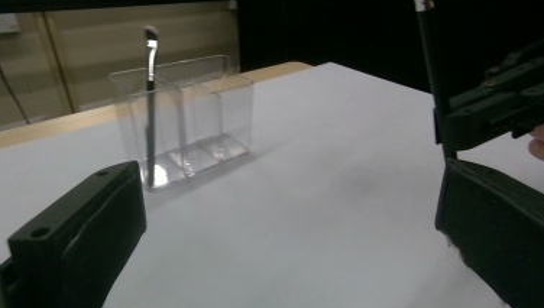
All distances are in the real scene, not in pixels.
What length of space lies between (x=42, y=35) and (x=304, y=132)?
128.0cm

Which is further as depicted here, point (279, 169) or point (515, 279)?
point (279, 169)

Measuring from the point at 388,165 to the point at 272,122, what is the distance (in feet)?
0.528

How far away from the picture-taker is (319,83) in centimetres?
57.9

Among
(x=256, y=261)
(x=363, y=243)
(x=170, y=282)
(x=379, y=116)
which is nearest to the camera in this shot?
(x=170, y=282)

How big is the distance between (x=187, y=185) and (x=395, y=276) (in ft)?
0.658

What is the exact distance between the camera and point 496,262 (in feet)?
0.236

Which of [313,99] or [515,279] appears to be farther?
[313,99]

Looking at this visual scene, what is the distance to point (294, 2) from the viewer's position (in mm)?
1401

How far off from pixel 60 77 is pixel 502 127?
1.540m

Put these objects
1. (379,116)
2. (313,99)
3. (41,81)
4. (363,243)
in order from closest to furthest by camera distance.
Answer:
1. (363,243)
2. (379,116)
3. (313,99)
4. (41,81)

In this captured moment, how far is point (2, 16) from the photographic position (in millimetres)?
1054

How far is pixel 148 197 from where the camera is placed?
0.957 feet

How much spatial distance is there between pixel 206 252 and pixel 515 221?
0.704 feet

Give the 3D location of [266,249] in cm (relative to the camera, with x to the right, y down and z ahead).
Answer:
(-0.4, 7.6, 25.2)

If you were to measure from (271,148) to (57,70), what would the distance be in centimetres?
130.3

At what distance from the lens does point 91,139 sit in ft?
1.211

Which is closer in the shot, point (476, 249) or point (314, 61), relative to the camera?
point (476, 249)

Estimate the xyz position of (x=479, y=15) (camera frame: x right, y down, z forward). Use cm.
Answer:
(57.0, -38.3, 87.8)

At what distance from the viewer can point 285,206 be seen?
0.970 ft

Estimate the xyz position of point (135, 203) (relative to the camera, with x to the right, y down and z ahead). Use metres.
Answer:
(-0.036, 0.013, 0.081)

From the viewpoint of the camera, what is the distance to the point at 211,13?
1.689 m

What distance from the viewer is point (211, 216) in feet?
0.911
